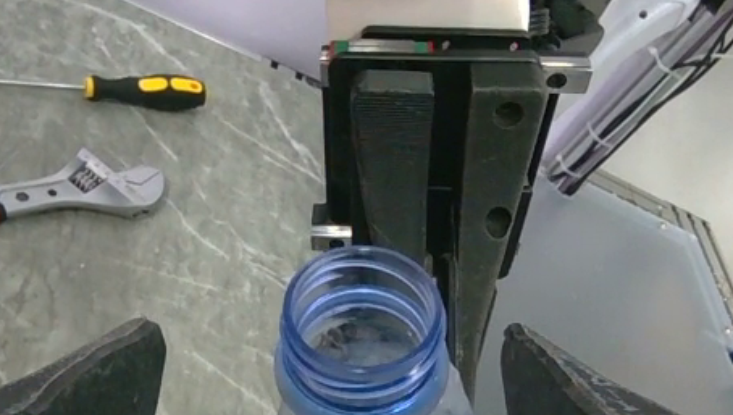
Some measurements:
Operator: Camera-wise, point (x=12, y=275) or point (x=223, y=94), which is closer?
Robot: Point (x=12, y=275)
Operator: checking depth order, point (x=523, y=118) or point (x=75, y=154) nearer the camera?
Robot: Point (x=523, y=118)
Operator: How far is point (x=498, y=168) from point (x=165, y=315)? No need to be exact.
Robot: Approx. 340 millimeters
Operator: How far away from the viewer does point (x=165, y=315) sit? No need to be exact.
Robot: Approx. 477 millimeters
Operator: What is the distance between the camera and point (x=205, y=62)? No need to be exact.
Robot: Approx. 695 millimeters
